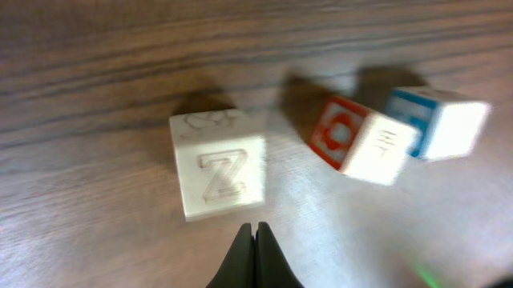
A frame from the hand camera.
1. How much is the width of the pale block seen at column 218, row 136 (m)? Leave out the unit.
0.030
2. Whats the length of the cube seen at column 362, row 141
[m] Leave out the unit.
0.043
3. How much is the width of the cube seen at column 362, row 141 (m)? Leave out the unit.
0.029
